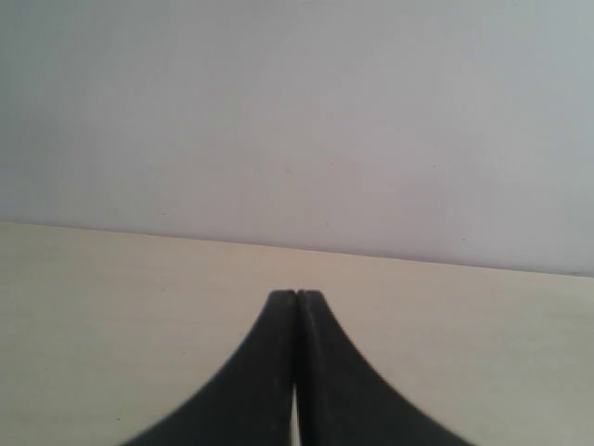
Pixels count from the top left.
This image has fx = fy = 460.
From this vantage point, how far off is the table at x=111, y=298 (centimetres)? 52.2 cm.
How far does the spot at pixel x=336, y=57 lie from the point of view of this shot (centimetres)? 63.0 cm.
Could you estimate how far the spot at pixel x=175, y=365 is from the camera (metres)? 0.436 m.
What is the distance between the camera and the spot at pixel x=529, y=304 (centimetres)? 68.8 cm.
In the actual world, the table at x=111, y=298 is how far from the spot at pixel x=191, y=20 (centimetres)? 35.4 cm.
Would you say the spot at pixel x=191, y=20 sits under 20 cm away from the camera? No.
